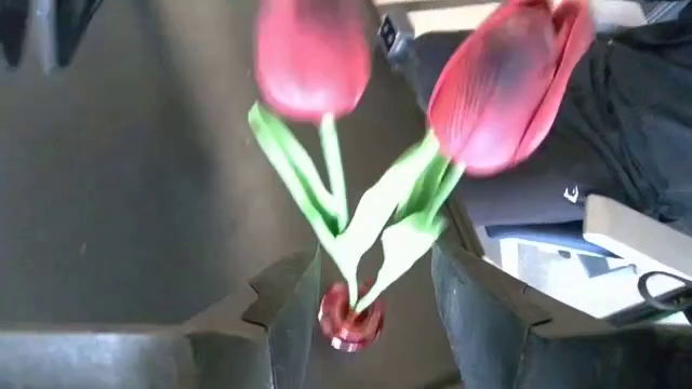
the pink tulip near 310,44 horizontal side vs hand:
Left.
the red vase near 351,330 distance along gripper axis:
10.4 centimeters.
the red vase near 351,330 horizontal offset from tool tip:
Left by 0.8 centimeters.
fingertips to the pink tulip near 310,44 along approach axis:
1.8 centimeters.
up-down alignment to the red vase near 351,330, tool frame:
Down by 11.7 centimeters.
